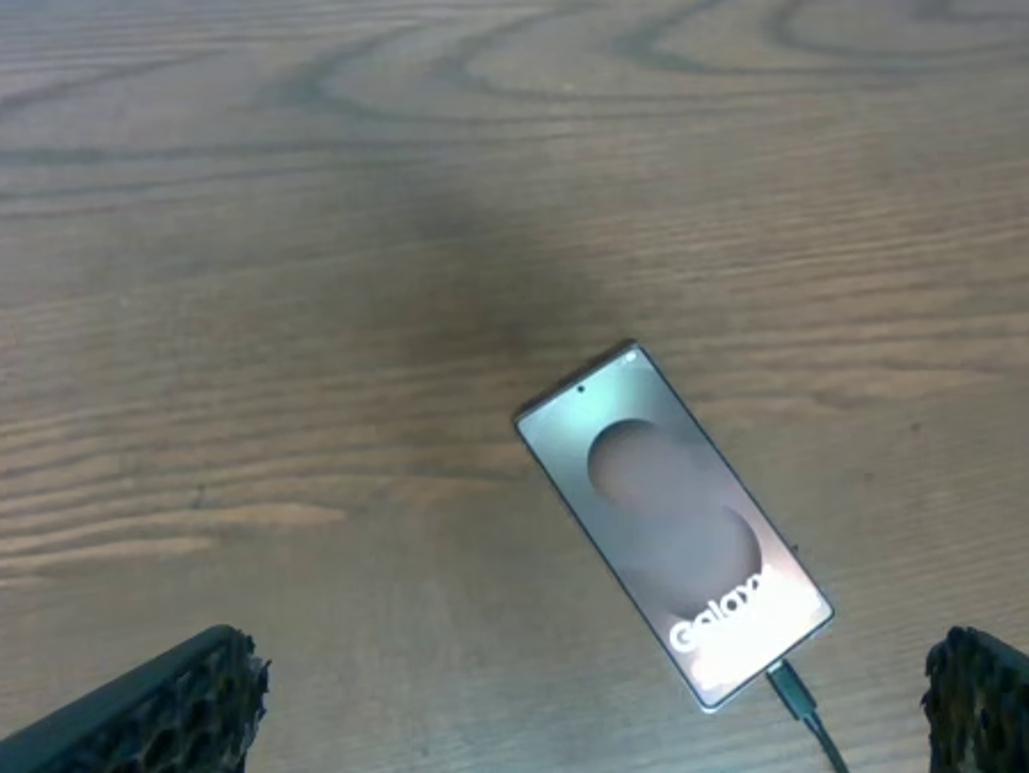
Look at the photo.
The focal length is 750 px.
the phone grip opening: 7.4 centimetres.
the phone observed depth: 34.3 centimetres.
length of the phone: 16.5 centimetres.
